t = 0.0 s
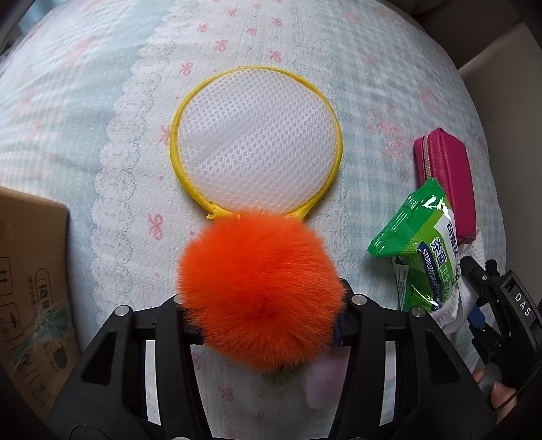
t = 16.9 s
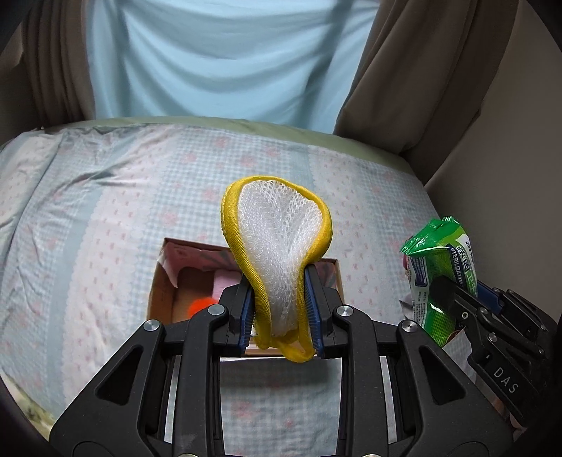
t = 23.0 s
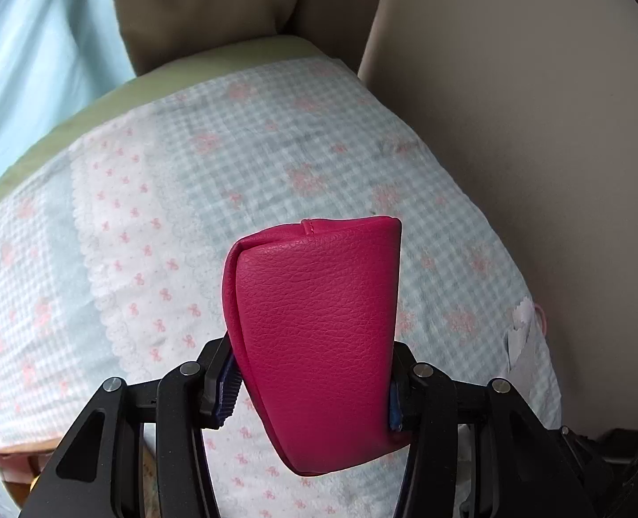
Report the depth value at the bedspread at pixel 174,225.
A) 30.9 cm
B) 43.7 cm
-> A)
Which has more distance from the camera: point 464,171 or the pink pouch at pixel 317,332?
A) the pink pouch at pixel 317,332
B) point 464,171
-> B)
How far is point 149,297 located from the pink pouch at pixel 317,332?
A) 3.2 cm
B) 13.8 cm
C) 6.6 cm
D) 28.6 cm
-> D)
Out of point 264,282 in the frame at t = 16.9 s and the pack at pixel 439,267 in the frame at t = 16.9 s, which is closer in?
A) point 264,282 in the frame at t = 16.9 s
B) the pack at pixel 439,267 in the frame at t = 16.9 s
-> A)
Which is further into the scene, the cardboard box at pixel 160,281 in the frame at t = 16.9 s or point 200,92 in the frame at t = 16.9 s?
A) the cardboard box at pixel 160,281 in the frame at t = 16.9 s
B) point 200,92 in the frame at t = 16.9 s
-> B)
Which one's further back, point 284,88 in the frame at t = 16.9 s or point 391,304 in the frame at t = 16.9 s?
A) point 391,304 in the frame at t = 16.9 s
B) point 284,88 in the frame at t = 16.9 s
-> B)
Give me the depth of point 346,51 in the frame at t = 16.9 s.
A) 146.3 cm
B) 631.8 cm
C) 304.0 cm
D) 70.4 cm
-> D)
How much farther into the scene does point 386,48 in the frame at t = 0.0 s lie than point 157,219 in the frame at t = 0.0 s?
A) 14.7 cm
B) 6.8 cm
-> B)
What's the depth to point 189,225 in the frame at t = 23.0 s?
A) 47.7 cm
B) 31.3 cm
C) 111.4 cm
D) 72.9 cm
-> B)
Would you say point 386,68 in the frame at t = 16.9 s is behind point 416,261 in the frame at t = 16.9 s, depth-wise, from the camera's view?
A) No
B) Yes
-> B)
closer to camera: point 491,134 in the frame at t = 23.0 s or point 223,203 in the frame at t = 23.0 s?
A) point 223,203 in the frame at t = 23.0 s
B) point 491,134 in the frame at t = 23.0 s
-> A)
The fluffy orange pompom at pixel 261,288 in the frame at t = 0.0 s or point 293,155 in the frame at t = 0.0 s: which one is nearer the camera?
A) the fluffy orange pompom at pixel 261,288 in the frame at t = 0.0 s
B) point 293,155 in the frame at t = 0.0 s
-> A)
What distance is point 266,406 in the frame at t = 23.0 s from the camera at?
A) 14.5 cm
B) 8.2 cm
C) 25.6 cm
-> B)
